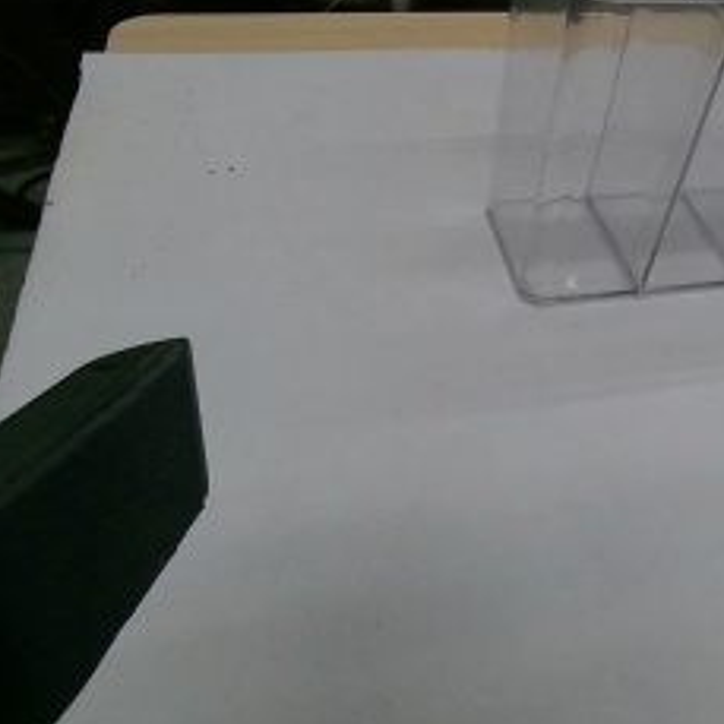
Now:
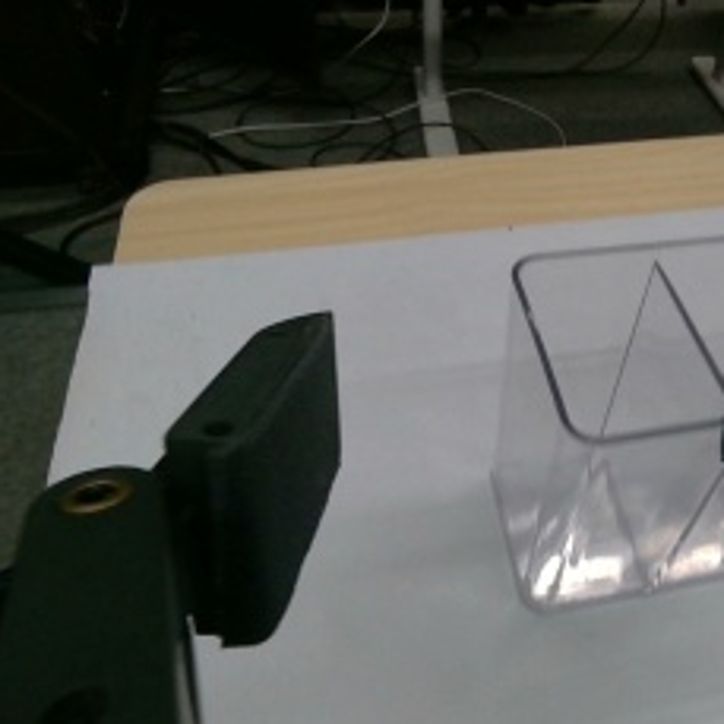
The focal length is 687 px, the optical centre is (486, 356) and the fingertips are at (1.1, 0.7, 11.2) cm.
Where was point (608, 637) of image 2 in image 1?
[598, 326]
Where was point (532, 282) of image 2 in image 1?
out of view
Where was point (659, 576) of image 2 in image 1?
[646, 281]
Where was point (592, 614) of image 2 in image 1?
[585, 310]
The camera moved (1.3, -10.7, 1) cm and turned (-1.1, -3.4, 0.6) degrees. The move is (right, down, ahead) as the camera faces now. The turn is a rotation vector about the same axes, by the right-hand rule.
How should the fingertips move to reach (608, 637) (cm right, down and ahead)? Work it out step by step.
Match in image 1: (598, 326)
Lens distortion: small
Without the rotation = (598, 326) rotated by (1.1, 3.4, -0.6) degrees = (640, 311)
Shift in y = 311 - 637 = -326 px
Pixels from centre = 311 - 356 = -45 px
Depth = (focal length * move down - pixels from centre * move ahead) / shift = (687 * (-10.7) - (-45) * 1) / (-326) = (-7350.9 - (-45)) / (-326) = -7305.9 / (-326) = 22.4 cm
Right of the camera = (x - centre x) * depth / focal length = (608 - 486) * 22.4 / 687 = 4.0 cm
Down from the camera = (y - centre y) * depth / focal length = (637 - 356) * 22.4 / 687 = 9.2 cm
Offset = (right, down, depth) - fingertips = (4.0, 9.2, 22.4) - (1.1, 0.7, 11.2) = (2.9, 8.5, 11.2) cm
Would closing now pinch that exact spot? no
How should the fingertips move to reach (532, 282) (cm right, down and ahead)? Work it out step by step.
Match in image 1: out of view, so can't triangulate
Depth by eye: about 19.1 cm
Right of the camera = (x - centre x) * depth / focal length = (532 - 486) * 19.1 / 687 = 1.3 cm
Down from the camera = (y - centre y) * depth / focal length = (282 - 356) * 19.1 / 687 = -2.1 cm
Offset = (right, down, depth) - fingertips = (1.3, -2.1, 19.1) - (1.1, 0.7, 11.2) = (0.2, -2.8, 7.9) cm
Would closing now pinch that exact spot? no
